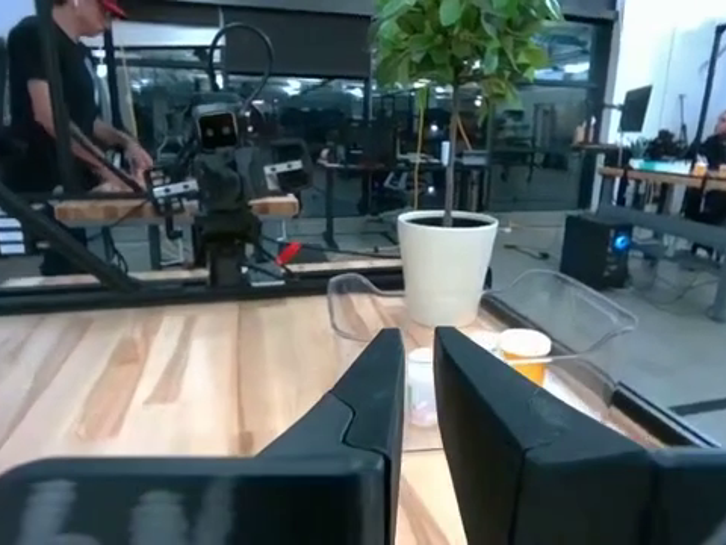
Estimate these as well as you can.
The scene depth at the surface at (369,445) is 0.06 metres.
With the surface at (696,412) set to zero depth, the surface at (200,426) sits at -1.52 metres.
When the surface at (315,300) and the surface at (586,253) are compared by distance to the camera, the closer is the surface at (315,300).
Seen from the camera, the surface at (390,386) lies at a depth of 0.08 metres.
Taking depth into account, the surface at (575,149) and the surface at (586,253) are 1.47 metres apart.
